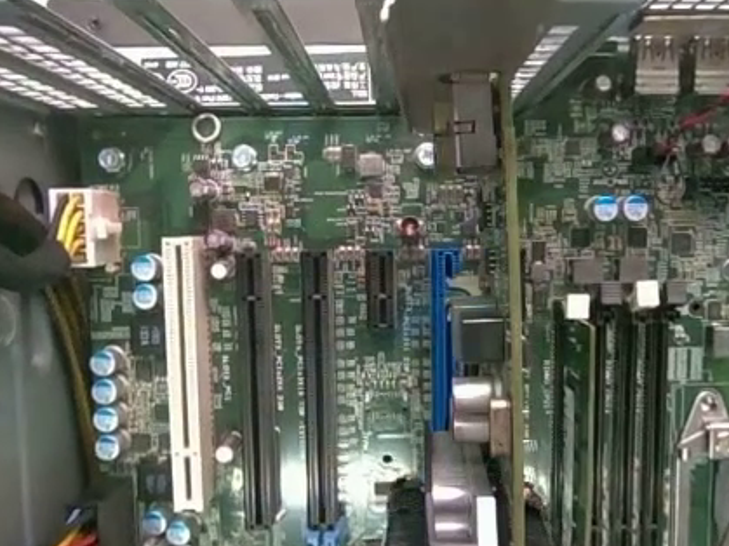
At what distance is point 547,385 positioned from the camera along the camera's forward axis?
0.220 meters

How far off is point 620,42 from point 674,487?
5.69 inches

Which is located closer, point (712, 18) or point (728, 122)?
point (712, 18)

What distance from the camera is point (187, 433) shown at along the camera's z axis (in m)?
0.215

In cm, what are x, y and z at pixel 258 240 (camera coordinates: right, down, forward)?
(-3.4, -1.0, 22.4)

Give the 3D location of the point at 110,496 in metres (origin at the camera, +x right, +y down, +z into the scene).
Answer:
(-0.078, 0.069, 0.214)

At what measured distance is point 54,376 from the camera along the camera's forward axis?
219 millimetres

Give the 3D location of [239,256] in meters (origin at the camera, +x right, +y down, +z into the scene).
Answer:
(-0.039, -0.005, 0.218)

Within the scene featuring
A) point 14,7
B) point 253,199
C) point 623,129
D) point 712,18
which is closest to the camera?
point 14,7

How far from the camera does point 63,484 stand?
0.221 meters

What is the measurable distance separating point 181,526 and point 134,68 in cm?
14.1

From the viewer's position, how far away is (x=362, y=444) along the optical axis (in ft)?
0.739

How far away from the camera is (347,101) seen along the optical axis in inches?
8.17

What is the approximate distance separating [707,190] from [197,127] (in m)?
0.161

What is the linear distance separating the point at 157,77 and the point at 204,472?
0.390 ft

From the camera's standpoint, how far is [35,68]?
6.37 inches

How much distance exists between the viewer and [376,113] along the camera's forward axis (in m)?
0.218

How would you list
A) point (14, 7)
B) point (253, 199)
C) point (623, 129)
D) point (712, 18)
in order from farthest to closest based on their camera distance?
point (253, 199) > point (623, 129) > point (712, 18) > point (14, 7)

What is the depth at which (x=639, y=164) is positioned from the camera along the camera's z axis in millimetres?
215

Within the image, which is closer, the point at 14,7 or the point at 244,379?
the point at 14,7

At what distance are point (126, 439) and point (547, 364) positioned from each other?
5.47 inches
